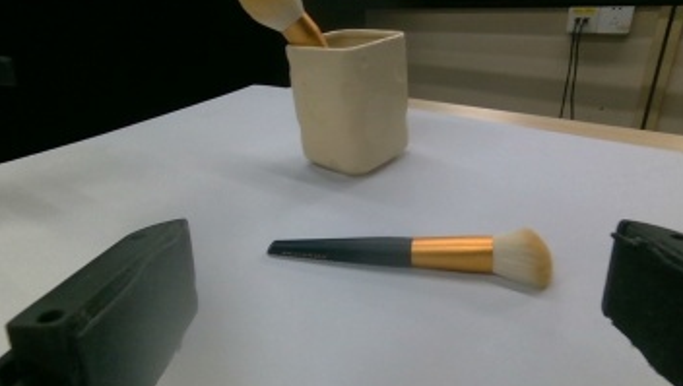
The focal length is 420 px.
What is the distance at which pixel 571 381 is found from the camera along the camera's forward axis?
0.174m

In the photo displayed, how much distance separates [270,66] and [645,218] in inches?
40.38

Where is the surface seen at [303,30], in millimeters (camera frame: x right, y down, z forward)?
(-30, -130, 342)

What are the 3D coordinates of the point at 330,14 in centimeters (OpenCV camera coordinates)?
(-2.8, -49.2, 117.5)

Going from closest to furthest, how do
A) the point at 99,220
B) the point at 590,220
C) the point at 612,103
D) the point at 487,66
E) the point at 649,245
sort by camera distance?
the point at 649,245 → the point at 590,220 → the point at 99,220 → the point at 612,103 → the point at 487,66

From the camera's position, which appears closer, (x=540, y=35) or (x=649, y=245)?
(x=649, y=245)

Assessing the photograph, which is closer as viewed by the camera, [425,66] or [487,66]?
[487,66]

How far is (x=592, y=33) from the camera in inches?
49.69

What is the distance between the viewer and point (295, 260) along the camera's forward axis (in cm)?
27.2

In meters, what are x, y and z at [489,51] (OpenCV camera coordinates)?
(0.522, -0.497, 1.467)

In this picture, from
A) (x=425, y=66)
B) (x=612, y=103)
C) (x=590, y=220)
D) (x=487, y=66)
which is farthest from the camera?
(x=425, y=66)

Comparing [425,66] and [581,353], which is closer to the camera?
[581,353]

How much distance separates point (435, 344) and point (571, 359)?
0.200ft

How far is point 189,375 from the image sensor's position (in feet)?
0.662

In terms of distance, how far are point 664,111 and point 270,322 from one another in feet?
4.835

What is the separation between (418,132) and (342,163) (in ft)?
0.394

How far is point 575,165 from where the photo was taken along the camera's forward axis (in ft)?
1.130

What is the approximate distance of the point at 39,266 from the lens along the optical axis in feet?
0.980

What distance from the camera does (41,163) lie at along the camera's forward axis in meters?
0.480

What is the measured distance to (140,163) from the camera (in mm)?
450

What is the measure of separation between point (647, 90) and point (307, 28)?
1.319 m

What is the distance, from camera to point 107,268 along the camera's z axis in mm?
65

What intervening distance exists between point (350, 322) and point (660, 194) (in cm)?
24.5
